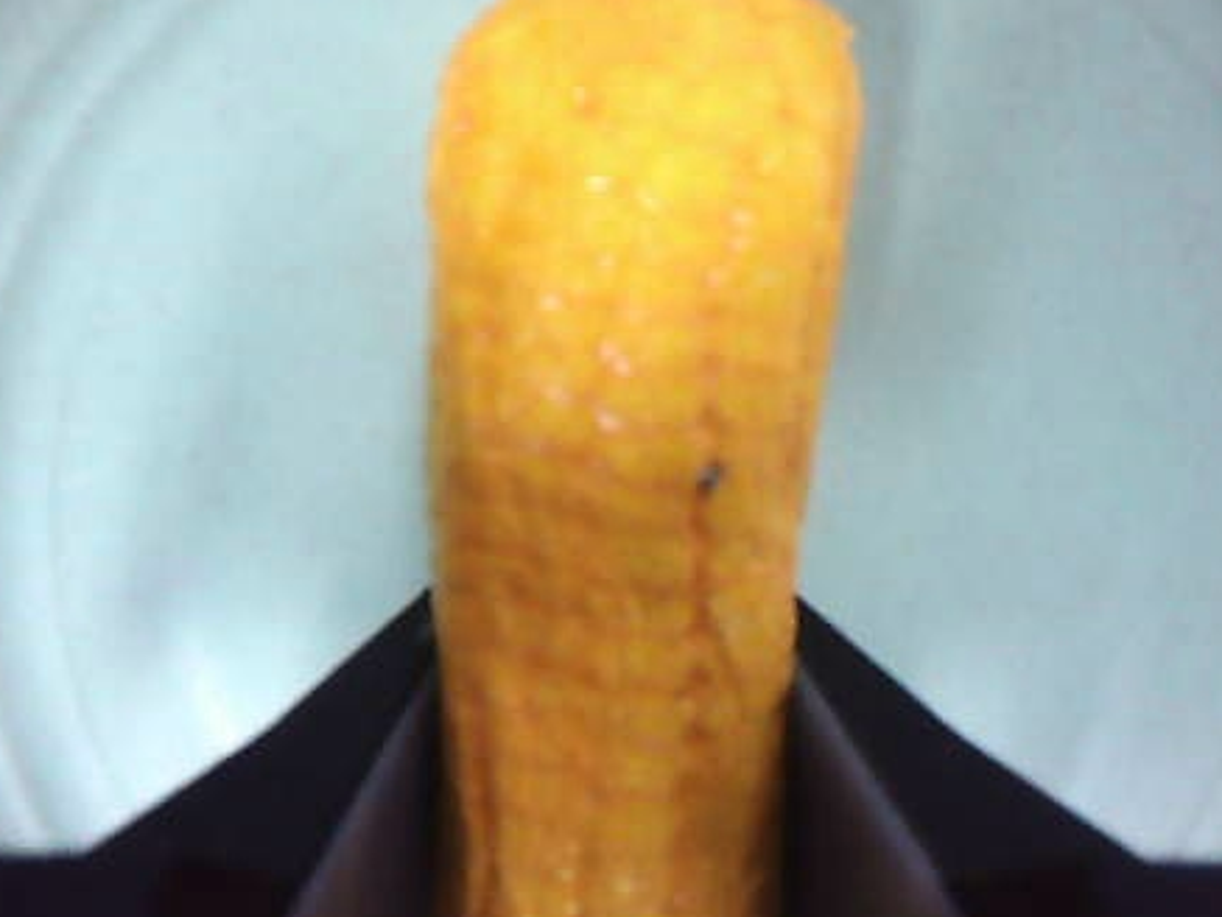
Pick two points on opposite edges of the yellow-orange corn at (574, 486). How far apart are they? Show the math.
Physical size ~ 3.0 cm
Edge pixels: (434, 486), (806, 486)
Apparent size = 806 - 434 = 372 px
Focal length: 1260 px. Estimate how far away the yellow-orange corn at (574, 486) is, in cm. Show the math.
Distance = focal length * physical size / apparent size = 1260 * 3.0 / 372 = 10.2 cm
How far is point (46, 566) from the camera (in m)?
0.142
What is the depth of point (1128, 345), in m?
0.142
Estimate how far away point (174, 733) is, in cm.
14.5
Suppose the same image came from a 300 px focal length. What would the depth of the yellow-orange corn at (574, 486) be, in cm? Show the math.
Distance = focal length * physical size / apparent size = 300 * 3.0 / 372 = 2.4 cm
